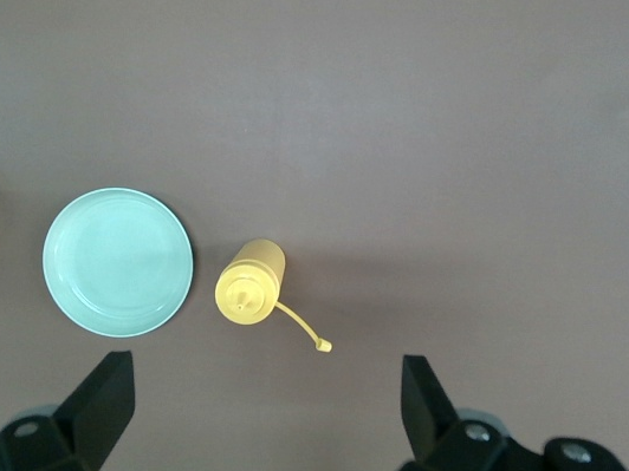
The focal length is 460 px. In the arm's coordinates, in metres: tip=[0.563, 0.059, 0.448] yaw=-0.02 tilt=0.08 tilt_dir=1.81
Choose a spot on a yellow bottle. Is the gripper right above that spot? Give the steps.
Yellow bottle: pixel (247, 289)
Where the gripper would land: (298, 232)
Error right in the picture ≈ -0.046 m
Error up in the picture ≈ -0.037 m
Picture right, in the arm's axes = (cos(yaw), sin(yaw)) = (cos(-0.02), sin(-0.02)) = (1.000, -0.020)
Picture up, in the arm's axes = (-sin(yaw), cos(yaw)) = (0.020, 1.000)
Move = error right · picture right + error up · picture up = -0.046 · (1.000, -0.020) + (-0.037) · (0.020, 1.000) = (-0.047, -0.036) m
New position = tip + move = (0.563, 0.059) + (-0.047, -0.036) = (0.516, 0.023) m
Distance to move = √((-0.047)² + (-0.036)²) = 0.059 m
Lined up (within 0.02 m)? 0.059 ≥ 0.02, so no
